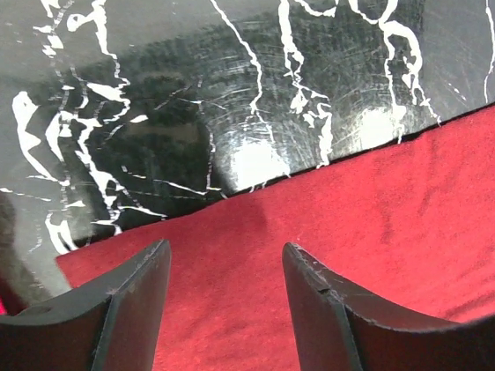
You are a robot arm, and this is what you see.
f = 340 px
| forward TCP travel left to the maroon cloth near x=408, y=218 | 0.04 m |
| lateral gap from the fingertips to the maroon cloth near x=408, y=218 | 0.10 m right |
